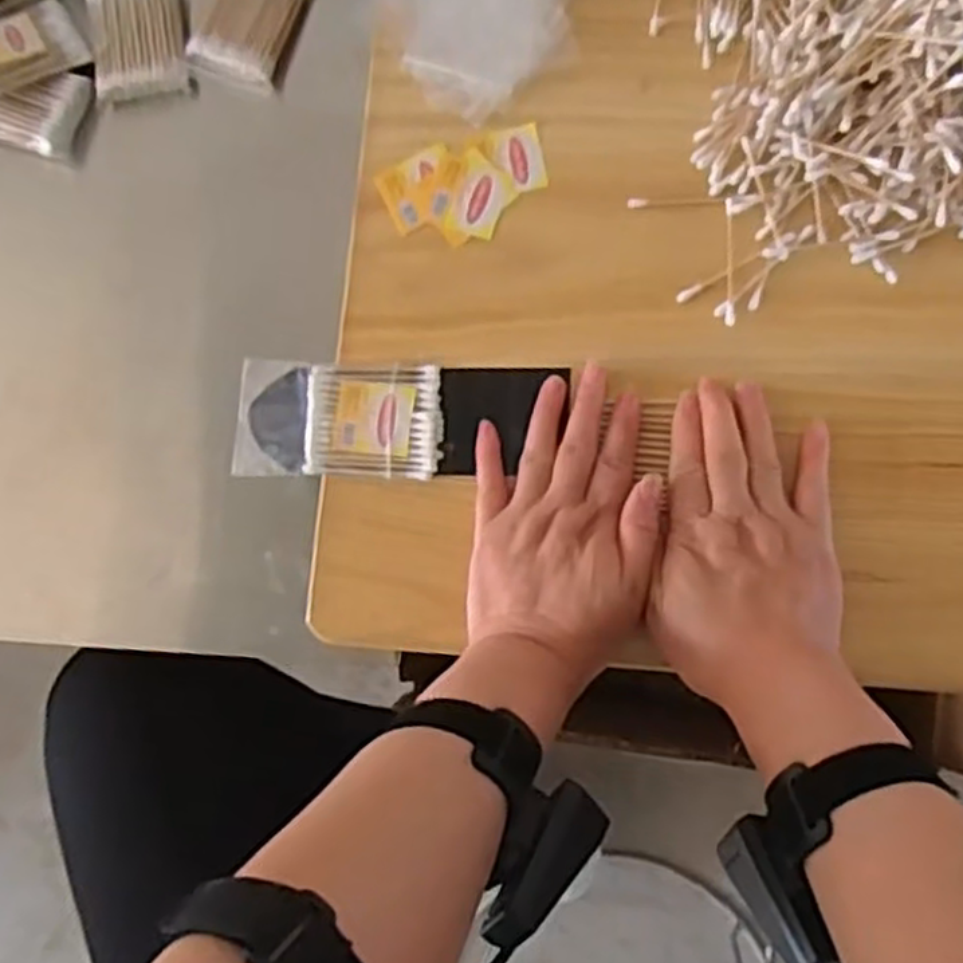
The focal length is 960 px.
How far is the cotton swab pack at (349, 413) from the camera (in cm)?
53.1
